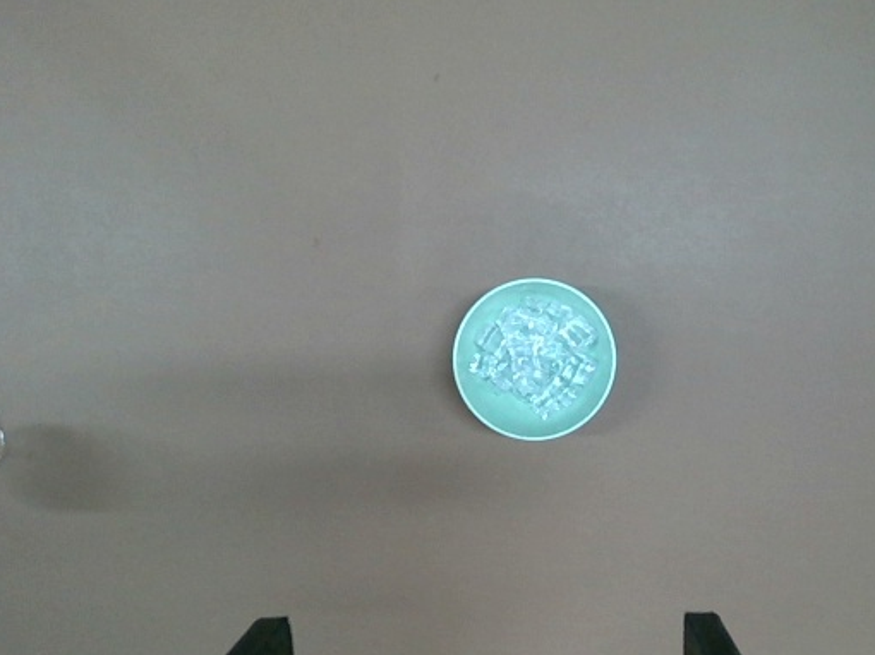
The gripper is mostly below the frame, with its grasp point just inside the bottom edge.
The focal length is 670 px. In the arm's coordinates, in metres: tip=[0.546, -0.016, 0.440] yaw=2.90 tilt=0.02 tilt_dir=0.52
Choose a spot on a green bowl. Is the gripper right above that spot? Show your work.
Green bowl: pixel (503, 412)
Where the gripper would land: (523, 389)
Offset right in the picture ≈ -0.017 m
Offset up in the picture ≈ -0.019 m
Picture right, in the arm's axes = (cos(yaw), sin(yaw)) = (cos(2.90), sin(2.90)) = (-0.971, 0.239)
Picture up, in the arm's axes = (-sin(yaw), cos(yaw)) = (-0.239, -0.971)
Move = offset right × picture right + offset up × picture up = -0.017 × (-0.971, 0.239) + (-0.019) × (-0.239, -0.971) = (0.021, 0.014) m
Target = tip + move = (0.546, -0.016) + (0.021, 0.014) = (0.567, -0.002) m
Length of the move = √(0.021² + 0.014²) = 0.025 m
Lined up (within 0.02 m)? 0.025 ≥ 0.02, so no
